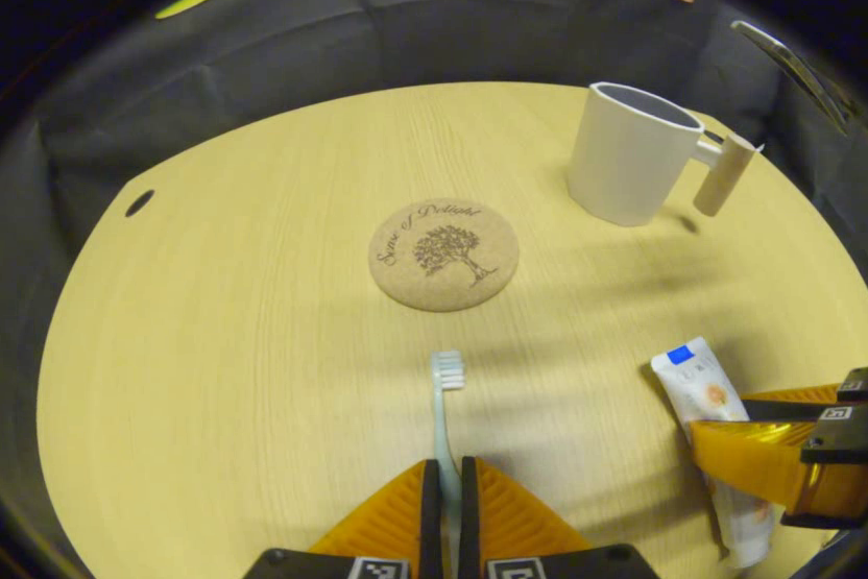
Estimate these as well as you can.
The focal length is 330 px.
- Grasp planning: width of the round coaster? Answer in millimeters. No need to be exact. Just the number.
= 91
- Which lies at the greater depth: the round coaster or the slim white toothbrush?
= round coaster
